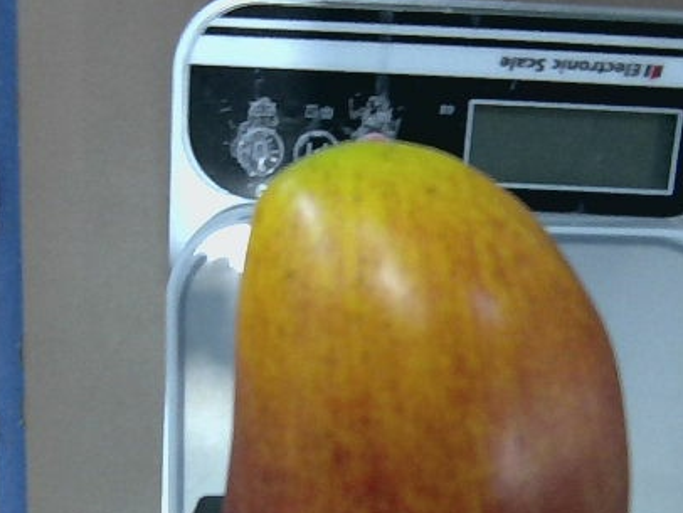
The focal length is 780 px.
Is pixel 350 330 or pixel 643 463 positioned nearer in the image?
pixel 350 330

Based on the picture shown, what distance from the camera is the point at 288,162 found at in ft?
0.625

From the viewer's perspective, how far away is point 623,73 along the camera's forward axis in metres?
0.192

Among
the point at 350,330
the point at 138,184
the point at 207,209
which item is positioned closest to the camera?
the point at 350,330

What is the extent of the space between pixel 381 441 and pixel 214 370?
0.088 meters

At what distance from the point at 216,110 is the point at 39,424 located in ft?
0.350

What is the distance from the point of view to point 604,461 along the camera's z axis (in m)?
0.114

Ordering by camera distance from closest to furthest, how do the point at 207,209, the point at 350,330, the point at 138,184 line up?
the point at 350,330 < the point at 207,209 < the point at 138,184

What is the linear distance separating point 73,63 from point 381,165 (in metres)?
0.123

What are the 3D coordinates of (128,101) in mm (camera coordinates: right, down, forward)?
(-57, -41, 209)

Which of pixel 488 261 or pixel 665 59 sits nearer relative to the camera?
pixel 488 261

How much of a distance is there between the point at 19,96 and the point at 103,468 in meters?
0.107

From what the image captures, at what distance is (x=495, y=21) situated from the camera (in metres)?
0.189

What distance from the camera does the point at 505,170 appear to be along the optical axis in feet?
0.634

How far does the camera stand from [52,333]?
21.8 centimetres

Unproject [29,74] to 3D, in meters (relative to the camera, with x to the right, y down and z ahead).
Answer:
(-0.083, -0.048, 0.208)

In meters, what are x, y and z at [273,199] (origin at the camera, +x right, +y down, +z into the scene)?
(-0.011, -0.009, 0.122)

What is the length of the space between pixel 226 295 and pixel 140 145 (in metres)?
0.055

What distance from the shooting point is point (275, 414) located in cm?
11.1

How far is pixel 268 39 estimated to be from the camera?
18.8 cm

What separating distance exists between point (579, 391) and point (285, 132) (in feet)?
0.342

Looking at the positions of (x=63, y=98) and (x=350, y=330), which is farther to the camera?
(x=63, y=98)

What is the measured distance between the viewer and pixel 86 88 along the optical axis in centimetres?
20.9
